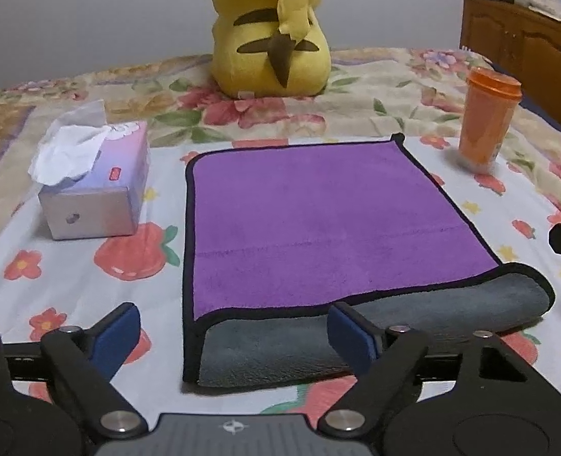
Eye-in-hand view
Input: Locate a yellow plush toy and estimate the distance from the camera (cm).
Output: <268, 1>, 60 centimetres
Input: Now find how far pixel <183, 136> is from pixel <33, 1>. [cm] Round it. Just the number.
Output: 137
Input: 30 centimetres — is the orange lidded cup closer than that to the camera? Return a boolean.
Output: False
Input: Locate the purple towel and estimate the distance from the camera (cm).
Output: <334, 220>, 37 centimetres
